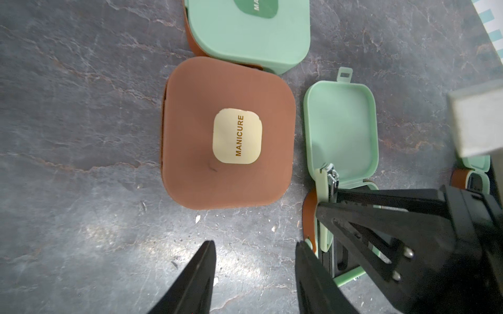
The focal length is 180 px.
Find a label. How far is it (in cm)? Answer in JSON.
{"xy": [236, 124], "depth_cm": 13.7}
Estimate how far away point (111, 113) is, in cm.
12.9
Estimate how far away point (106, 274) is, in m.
0.131
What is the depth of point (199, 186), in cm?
12.8
